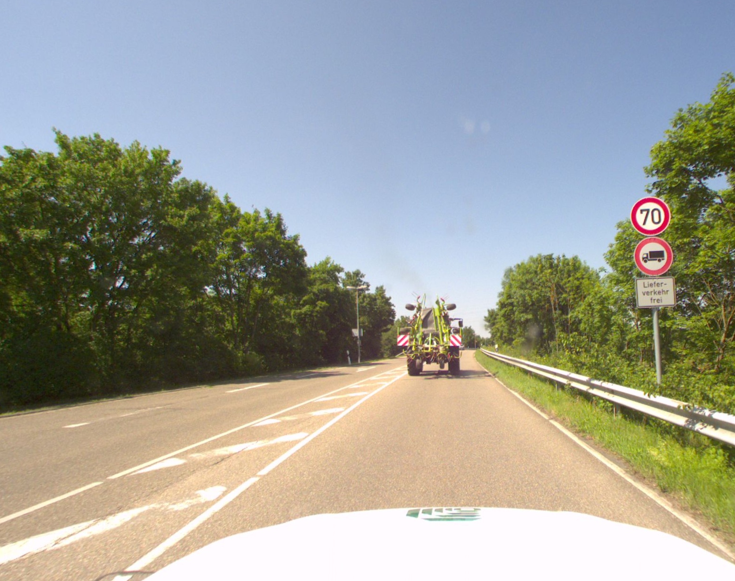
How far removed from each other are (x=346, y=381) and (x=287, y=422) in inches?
361

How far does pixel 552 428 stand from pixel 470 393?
5.53 m

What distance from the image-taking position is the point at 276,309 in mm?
36742

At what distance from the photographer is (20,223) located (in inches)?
700

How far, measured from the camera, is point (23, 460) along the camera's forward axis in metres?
6.87

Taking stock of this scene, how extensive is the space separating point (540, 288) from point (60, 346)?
96.3ft

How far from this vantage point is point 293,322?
39916 millimetres

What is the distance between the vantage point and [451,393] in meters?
12.3

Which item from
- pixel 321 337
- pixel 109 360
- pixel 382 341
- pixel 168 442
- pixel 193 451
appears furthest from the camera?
pixel 382 341

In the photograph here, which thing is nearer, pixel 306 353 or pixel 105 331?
pixel 105 331

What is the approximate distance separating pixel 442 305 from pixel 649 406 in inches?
495

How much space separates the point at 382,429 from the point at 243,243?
24.7 m

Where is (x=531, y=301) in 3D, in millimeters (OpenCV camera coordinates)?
(13055, 814, 34642)

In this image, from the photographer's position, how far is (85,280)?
18568mm

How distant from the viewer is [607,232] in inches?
273

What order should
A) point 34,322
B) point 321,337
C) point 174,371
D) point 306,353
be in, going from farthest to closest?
point 321,337 → point 306,353 → point 174,371 → point 34,322

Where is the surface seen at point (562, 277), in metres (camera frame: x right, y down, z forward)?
(14.83, -1.01, 33.06)

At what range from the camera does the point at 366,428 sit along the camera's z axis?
7.88 meters

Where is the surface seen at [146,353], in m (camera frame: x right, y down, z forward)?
(-10.44, 3.11, 23.93)

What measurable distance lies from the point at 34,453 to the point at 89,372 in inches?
571

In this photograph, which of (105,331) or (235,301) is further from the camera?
(235,301)

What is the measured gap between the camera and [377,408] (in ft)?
33.9
